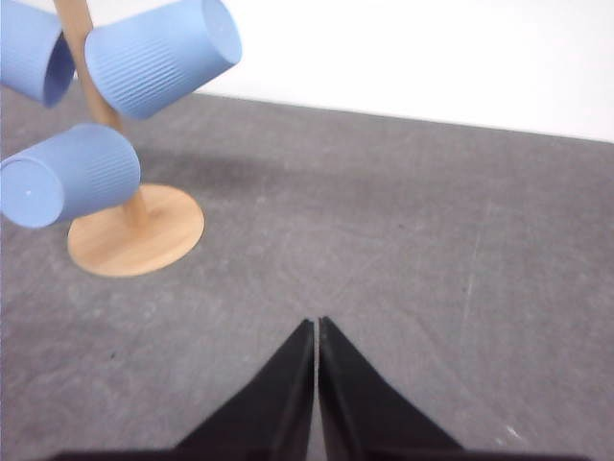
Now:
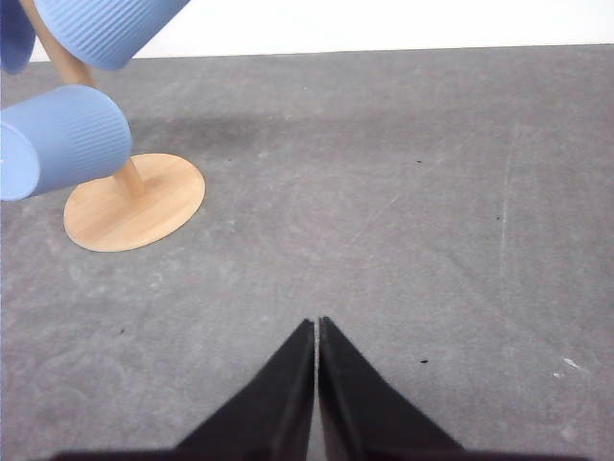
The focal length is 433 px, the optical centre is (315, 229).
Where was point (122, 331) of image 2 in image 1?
[112, 356]
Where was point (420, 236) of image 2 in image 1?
[395, 298]
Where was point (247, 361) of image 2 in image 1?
[227, 398]
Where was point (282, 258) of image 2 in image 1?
[268, 303]
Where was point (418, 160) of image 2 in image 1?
[400, 225]
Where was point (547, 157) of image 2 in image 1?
[513, 237]
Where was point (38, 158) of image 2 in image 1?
[66, 195]
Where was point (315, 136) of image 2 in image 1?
[310, 189]
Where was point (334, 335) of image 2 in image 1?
on the gripper
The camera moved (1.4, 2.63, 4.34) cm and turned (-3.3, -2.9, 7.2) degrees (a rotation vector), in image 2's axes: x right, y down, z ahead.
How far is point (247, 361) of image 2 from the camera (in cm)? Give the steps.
Match in image 1: (227, 398)
Lens distortion: small
Without the rotation = (227, 398) rotated by (3.3, 2.9, -7.2) degrees = (271, 377)
Shift in x = 271 - 247 = 24 px
Pixels from centre = 271 - 315 = -44 px
Depth = (focal length * move right - pixels from centre * move ahead) / shift = (433 * 1.4 - (-44) * 4.34) / 24 = (606.2 - (-190.96)) / 24 = 797.16 / 24 = 33.2 cm
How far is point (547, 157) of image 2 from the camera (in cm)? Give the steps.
Match in image 1: (513, 237)
Lens distortion: small
Without the rotation = (513, 237) rotated by (3.3, 2.9, -7.2) degrees = (538, 185)
Shift in y = 185 - 157 = 28 px
Pixels from centre = 185 - 229 = -44 px
Depth = (focal length * move down - pixels from centre * move ahead) / shift = (433 * 2.63 - (-44) * 4.34) / 28 = (1138.79 - (-190.96)) / 28 = 1329.75 / 28 = 47.5 cm
